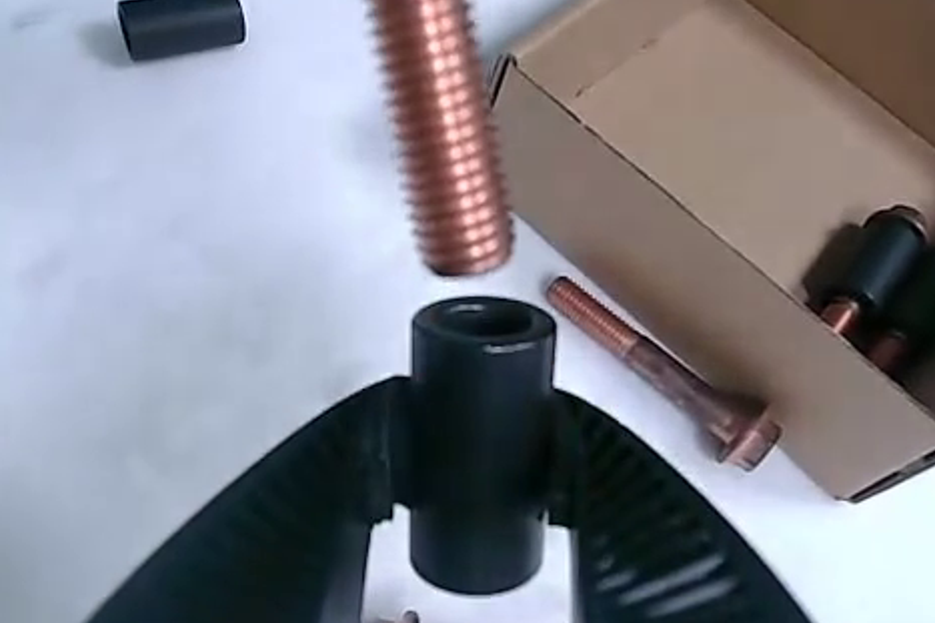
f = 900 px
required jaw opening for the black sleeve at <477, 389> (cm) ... 2
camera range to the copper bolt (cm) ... 9
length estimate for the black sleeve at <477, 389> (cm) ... 4
